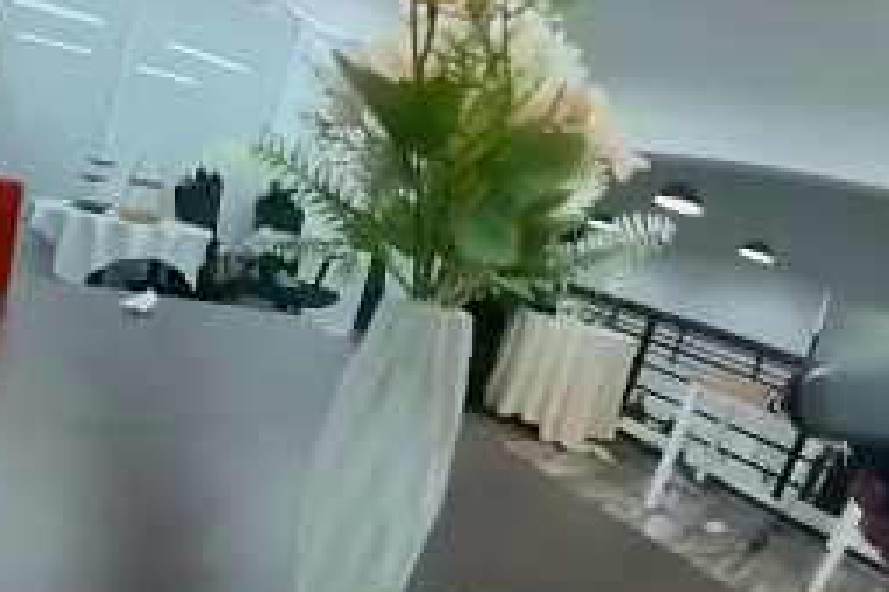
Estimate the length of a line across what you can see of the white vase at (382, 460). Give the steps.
True size ~ 6.6 cm
Opposite edges: (315, 446), (445, 474)
Apparent size = sqrt((445 - 315)**2 + (474 - 446)**2) = 133 px
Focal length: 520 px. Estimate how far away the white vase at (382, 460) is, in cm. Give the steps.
Distance from the camera = focal length * true size / apparent size = 520 * 6.6 / 133 = 25.8 cm
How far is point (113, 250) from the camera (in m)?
2.320
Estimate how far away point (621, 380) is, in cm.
329.7
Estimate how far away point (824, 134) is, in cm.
279.4
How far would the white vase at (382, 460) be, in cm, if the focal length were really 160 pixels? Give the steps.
Distance from the camera = focal length * true size / apparent size = 160 * 6.6 / 133 = 7.9 cm
